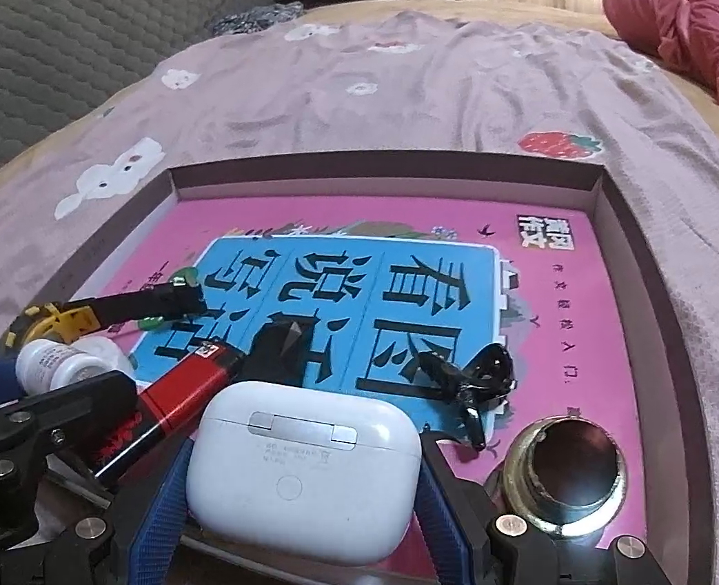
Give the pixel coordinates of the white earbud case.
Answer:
(305, 474)
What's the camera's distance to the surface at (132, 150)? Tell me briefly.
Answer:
The camera is separated from the surface at (132, 150) by 16.5 inches.
